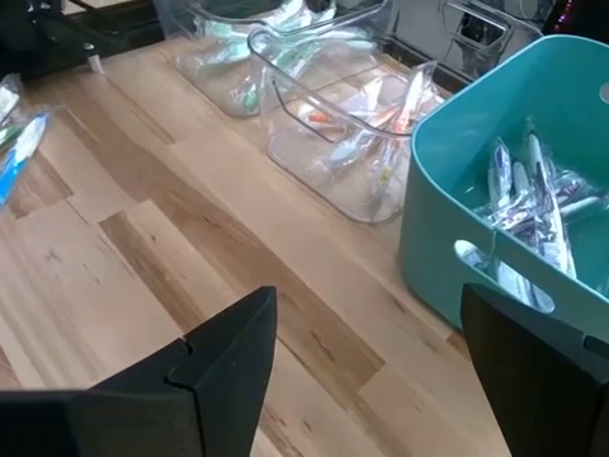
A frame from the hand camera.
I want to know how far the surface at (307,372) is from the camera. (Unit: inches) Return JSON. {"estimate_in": 10.5}
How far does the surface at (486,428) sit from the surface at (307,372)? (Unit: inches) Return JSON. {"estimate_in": 4.7}
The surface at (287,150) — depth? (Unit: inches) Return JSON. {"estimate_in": 15.6}
